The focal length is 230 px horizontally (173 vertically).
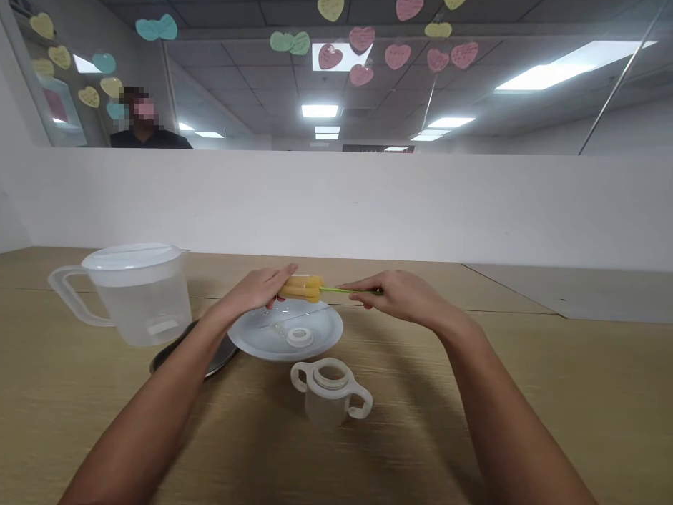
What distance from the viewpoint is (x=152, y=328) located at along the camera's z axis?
38.6cm

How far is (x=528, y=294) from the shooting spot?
31.48 inches

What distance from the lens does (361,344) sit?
43.7cm

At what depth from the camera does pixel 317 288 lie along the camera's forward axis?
30.5 centimetres

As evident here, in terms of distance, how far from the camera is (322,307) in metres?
0.452

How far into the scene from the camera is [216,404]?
0.923 ft

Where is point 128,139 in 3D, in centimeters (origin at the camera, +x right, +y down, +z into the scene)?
(-124.5, -90.1, 117.4)

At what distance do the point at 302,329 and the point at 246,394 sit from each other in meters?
0.152

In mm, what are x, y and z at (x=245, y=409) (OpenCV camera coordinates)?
(-119, 271, 281)

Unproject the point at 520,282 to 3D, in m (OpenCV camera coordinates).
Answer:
(0.595, 0.133, 0.879)

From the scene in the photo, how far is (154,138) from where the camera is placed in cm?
119.6

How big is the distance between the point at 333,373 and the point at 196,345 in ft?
0.512

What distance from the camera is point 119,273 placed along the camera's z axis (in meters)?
0.299

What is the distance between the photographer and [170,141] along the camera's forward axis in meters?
1.259
